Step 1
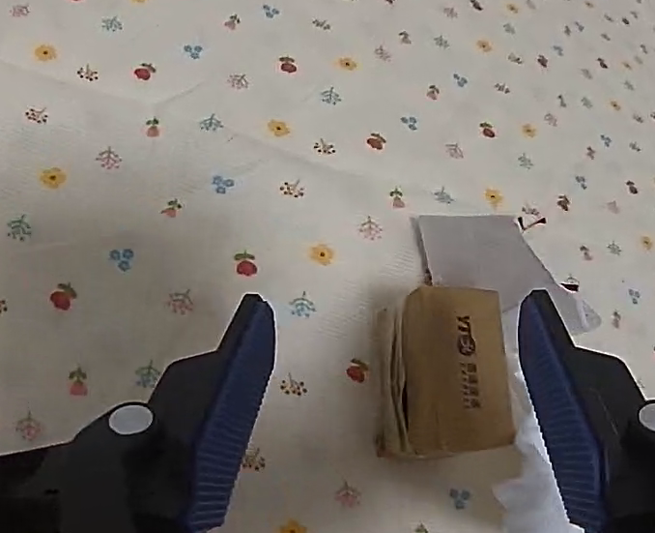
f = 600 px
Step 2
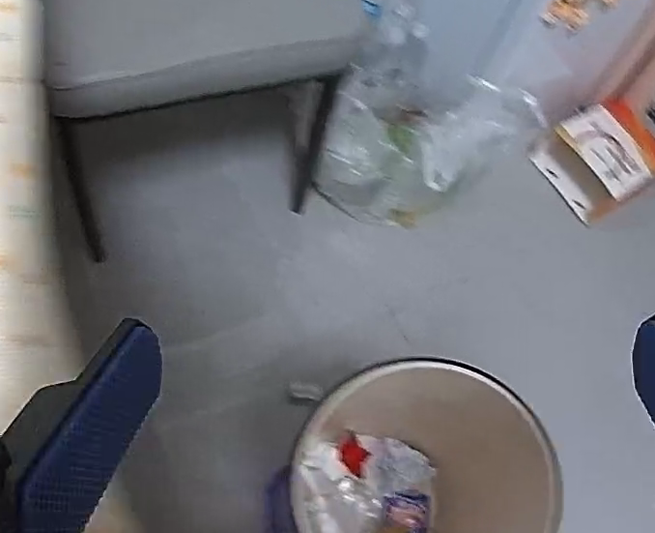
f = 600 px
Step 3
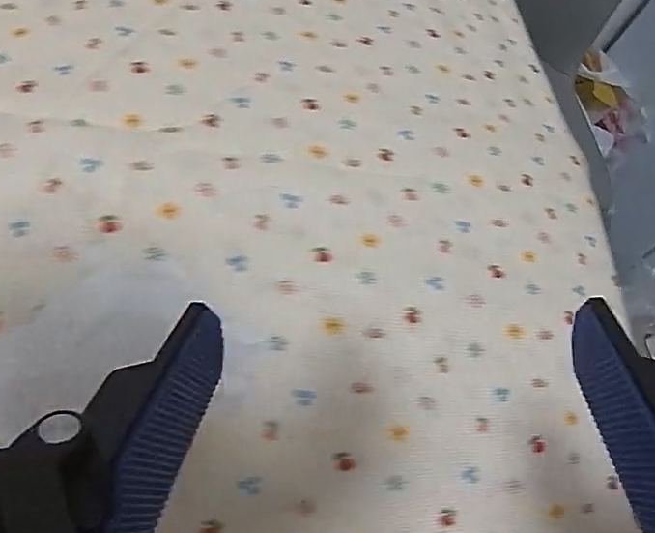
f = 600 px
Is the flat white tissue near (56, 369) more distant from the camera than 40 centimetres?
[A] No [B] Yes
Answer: A
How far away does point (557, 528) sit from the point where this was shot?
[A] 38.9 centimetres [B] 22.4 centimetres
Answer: B
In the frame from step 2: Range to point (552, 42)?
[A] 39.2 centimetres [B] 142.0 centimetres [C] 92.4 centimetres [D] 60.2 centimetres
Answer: C
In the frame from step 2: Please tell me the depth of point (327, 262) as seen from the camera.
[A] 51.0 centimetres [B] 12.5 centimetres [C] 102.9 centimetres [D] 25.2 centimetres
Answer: C
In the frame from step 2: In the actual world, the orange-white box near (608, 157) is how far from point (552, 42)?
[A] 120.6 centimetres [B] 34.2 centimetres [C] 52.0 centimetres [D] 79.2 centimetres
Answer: B
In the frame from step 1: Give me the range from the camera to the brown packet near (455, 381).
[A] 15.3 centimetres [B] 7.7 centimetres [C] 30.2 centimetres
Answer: A
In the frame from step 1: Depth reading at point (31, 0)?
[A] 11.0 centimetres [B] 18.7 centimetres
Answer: B
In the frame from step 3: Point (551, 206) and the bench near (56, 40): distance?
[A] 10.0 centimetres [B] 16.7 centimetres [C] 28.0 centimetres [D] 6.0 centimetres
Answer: C
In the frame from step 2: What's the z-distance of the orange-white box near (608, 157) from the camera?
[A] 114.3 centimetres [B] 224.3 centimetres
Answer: A
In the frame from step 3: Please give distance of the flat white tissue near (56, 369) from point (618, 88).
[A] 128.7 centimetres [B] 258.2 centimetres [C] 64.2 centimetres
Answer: A
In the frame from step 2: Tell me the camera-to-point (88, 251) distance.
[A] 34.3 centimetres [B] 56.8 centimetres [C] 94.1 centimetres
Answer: C
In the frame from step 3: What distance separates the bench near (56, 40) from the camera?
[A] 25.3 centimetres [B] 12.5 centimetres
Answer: A
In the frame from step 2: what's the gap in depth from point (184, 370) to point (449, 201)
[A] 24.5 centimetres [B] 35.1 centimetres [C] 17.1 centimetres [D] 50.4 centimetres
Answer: A
